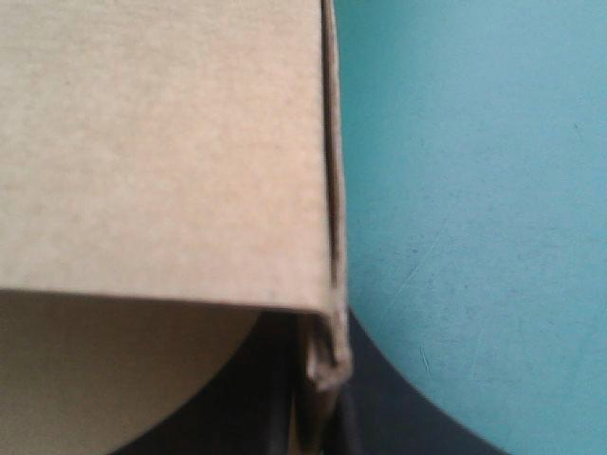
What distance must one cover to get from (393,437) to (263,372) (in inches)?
1.06

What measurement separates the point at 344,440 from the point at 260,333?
1.45 inches

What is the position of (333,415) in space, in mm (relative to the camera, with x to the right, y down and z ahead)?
(5, 33, 73)

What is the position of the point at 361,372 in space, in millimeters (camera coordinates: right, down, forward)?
(10, 29, 83)

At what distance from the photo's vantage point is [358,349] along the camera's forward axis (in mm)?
92

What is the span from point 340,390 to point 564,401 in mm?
166

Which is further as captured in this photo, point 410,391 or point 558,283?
point 558,283

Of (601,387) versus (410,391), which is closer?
(410,391)

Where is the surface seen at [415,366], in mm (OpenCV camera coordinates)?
(51, 73, 213)

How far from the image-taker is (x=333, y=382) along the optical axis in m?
0.08

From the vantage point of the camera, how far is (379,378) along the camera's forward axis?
81 mm

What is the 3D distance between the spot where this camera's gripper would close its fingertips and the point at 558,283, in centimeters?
14.8

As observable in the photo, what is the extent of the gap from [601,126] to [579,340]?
0.11 metres

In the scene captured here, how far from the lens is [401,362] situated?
21.5 centimetres

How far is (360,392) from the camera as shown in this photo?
0.08m

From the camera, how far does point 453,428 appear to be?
66mm

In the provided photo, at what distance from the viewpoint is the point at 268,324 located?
10.0 cm

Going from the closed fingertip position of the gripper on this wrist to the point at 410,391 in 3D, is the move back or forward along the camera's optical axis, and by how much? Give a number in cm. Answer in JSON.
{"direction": "back", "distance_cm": 4.4}

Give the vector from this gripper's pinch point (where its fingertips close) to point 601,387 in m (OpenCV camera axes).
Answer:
(0.124, 0.044, 0.075)

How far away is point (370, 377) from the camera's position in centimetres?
8.1

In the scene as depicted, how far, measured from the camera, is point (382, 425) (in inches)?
2.63
